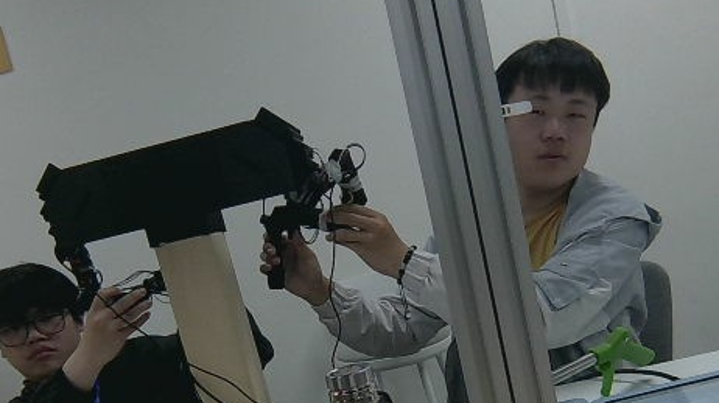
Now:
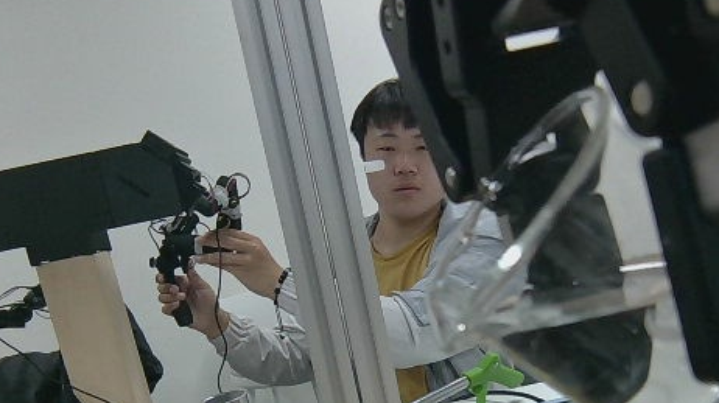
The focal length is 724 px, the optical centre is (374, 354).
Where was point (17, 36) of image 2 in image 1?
[130, 32]
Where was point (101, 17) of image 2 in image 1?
[208, 8]
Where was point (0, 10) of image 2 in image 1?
[113, 7]
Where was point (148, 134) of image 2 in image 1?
[262, 111]
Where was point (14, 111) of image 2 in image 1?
[128, 105]
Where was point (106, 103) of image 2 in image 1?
[214, 93]
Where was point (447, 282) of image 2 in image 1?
moved
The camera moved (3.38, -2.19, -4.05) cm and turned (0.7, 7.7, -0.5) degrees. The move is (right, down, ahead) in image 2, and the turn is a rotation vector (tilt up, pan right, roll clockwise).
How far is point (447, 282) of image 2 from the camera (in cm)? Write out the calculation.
Match in image 1: it moved, so can't triangulate
Depth by eye ≈ 18.7 cm
